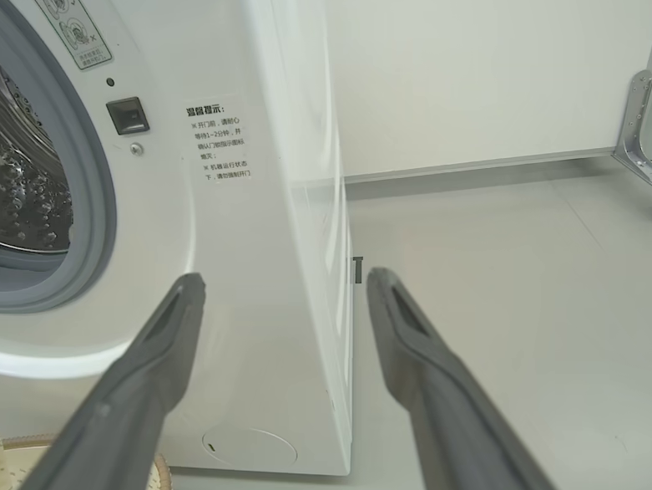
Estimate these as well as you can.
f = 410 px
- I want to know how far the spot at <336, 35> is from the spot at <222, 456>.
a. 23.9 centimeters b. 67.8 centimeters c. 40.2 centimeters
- b
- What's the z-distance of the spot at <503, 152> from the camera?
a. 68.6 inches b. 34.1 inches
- b
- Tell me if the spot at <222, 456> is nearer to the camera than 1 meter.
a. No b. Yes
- b
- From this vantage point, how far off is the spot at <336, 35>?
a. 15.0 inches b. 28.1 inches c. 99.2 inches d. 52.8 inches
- b
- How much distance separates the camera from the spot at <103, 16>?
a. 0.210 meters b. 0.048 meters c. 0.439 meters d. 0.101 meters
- a
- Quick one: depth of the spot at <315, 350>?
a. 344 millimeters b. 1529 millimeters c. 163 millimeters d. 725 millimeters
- a
